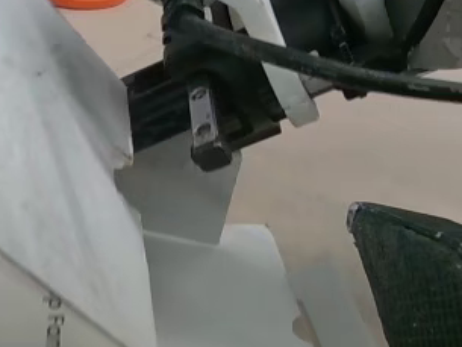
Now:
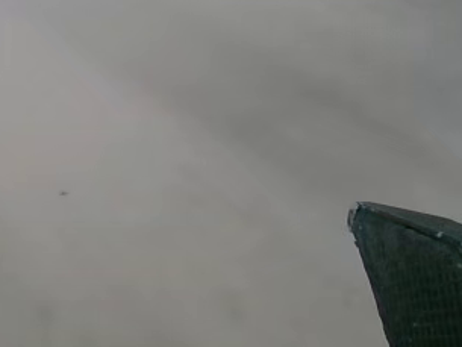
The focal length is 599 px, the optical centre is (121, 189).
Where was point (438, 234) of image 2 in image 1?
on the gripper
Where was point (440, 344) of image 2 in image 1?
on the gripper
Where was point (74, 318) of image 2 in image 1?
out of view
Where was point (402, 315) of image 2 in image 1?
on the gripper
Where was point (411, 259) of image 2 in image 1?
on the gripper
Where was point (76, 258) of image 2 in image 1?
out of view
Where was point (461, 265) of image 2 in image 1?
on the gripper
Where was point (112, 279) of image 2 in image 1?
out of view
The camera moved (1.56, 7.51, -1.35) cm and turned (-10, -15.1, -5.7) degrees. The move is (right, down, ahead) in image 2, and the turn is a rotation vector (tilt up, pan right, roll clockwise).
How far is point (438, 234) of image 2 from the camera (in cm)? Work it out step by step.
Same point in image 1: it moves with the camera, so can't triangulate
Depth ≈ 7.9 cm
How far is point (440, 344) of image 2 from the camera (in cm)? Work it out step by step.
Same point in image 1: it moves with the camera, so can't triangulate
Depth ≈ 7.7 cm
